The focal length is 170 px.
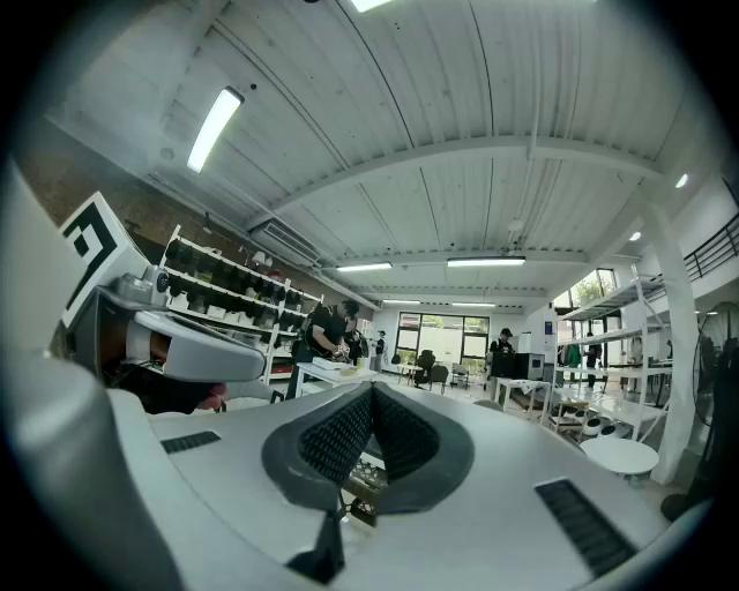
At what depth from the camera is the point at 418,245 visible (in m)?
3.006

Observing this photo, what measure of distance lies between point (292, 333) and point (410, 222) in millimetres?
2910

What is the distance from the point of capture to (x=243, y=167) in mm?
1685

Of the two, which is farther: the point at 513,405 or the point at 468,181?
the point at 513,405

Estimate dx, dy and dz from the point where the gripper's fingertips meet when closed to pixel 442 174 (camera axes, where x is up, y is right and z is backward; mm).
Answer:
(1371, 773, -1496)

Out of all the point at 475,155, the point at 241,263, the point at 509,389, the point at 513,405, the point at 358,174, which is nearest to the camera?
the point at 475,155

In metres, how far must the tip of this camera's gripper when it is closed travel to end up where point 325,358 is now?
2.045

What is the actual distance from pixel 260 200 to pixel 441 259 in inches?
127.02

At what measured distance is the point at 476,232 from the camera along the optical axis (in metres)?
2.357

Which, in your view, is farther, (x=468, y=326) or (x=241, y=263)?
(x=468, y=326)

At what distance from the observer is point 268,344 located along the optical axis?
2.718m

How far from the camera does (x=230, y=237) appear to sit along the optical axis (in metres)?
2.621

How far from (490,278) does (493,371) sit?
83.60 inches

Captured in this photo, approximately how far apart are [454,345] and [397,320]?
72.40 inches

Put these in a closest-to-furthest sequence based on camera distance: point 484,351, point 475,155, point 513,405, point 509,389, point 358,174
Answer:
1. point 475,155
2. point 358,174
3. point 509,389
4. point 513,405
5. point 484,351

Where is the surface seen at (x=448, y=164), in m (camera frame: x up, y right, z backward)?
(1.355, 0.785, -1.465)

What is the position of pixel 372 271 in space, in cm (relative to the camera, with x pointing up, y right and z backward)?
(61.4, -1.0, -453.7)

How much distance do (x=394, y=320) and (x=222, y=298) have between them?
4306 mm

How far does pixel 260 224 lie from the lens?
9.172 ft

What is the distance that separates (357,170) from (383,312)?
425.4 centimetres

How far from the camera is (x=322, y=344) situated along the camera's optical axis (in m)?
1.877

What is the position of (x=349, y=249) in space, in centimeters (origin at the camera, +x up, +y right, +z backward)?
(96.0, -49.8, -359.2)

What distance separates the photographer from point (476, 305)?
439.7 centimetres

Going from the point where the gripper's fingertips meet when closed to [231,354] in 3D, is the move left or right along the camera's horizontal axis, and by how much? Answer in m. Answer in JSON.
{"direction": "left", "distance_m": 0.095}

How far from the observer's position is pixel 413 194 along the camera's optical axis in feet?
6.460

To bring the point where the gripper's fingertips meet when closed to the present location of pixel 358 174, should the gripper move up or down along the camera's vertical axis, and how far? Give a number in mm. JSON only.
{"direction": "up", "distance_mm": 1295}

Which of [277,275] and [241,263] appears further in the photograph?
[277,275]
